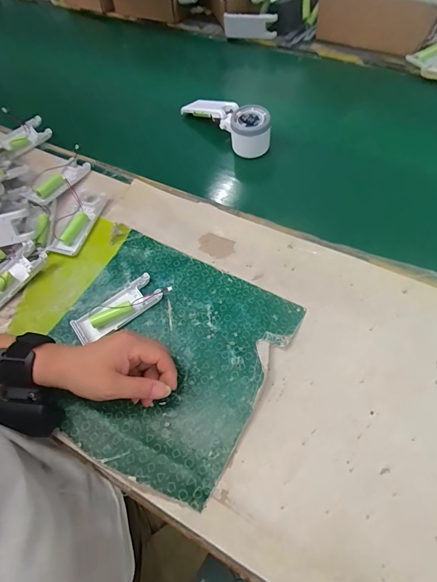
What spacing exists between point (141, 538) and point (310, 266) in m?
0.370

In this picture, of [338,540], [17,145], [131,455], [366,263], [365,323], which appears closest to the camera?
[338,540]

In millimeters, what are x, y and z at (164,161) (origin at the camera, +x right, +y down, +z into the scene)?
(-234, -565, 1567)

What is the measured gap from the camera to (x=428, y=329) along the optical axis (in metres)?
0.385

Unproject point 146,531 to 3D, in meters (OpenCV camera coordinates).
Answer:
(-0.083, 0.277, 0.414)

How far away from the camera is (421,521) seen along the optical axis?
30.5 centimetres

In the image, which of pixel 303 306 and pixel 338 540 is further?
pixel 303 306

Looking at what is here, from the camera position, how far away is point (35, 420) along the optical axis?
34.3 cm

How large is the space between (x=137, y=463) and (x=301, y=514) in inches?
6.13

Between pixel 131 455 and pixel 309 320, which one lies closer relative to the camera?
pixel 131 455

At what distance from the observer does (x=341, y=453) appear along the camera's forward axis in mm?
335

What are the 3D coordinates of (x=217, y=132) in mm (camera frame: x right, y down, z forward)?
(-2, -279, 633)

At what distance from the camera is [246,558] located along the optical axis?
0.299 metres

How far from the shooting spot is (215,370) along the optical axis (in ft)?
1.264

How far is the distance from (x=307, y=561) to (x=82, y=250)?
0.422 metres

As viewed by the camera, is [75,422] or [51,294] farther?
[51,294]

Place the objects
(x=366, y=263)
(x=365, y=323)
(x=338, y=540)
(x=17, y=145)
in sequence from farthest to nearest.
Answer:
(x=17, y=145) → (x=366, y=263) → (x=365, y=323) → (x=338, y=540)

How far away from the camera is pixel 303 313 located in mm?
410

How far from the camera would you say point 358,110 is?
74.8 cm

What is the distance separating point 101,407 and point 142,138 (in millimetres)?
1371

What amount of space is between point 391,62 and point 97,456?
0.771m

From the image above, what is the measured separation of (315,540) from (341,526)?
25 mm

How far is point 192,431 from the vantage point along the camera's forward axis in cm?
35.5
